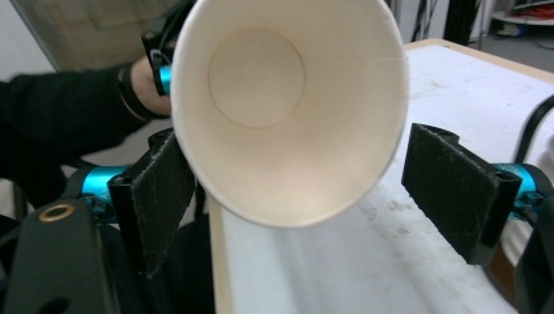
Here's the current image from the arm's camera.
[request] Does the gap between the lens and the surface at [38, 33] exceed 300 centimetres?
[reply] no
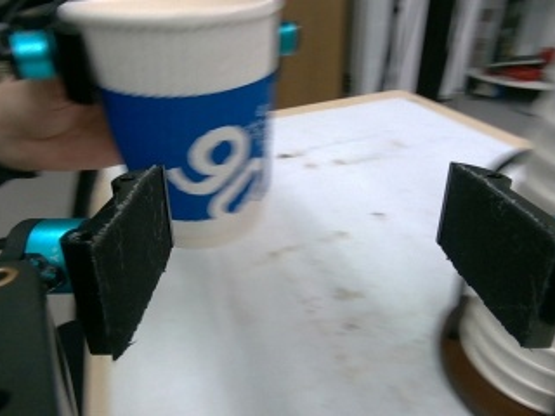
[request] Does the gap between the lens and the cup near [188, 130] exceed 19 centimetres?
[reply] no
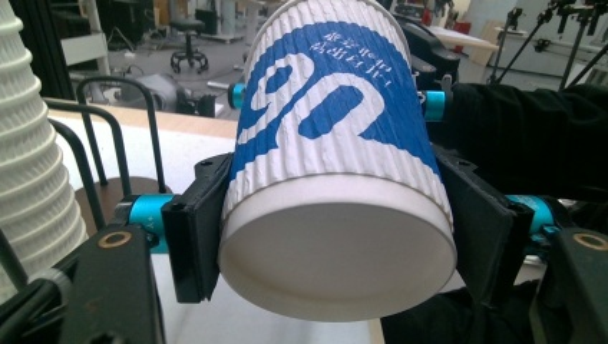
[request] Does the gap between the lens and the surface at [364, 330] exceed 30 centimetres?
[reply] no
